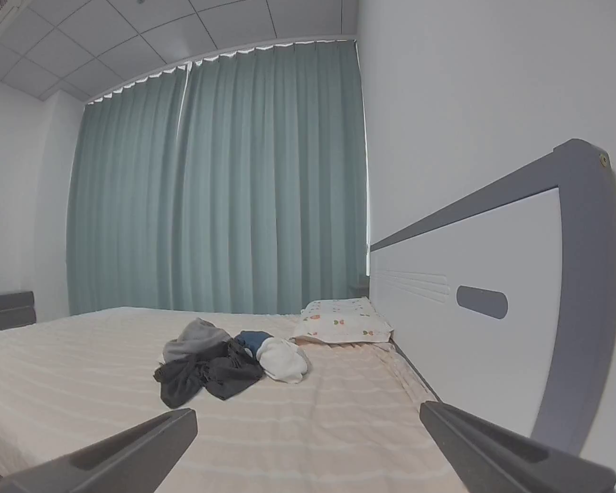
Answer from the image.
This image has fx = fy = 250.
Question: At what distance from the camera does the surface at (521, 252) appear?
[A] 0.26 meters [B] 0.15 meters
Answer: A

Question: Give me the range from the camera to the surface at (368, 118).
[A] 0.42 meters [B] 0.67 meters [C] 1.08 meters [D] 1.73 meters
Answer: D

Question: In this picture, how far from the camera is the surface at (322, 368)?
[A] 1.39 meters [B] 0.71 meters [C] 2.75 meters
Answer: B

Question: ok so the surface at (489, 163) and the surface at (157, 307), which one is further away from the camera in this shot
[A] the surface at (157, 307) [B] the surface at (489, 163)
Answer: A

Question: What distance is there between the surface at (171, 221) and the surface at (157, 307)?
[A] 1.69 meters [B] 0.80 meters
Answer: B

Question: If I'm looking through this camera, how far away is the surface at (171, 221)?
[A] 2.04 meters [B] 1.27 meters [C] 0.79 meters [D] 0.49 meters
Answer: A

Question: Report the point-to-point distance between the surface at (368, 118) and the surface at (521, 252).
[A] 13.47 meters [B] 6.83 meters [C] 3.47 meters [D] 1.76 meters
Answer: D

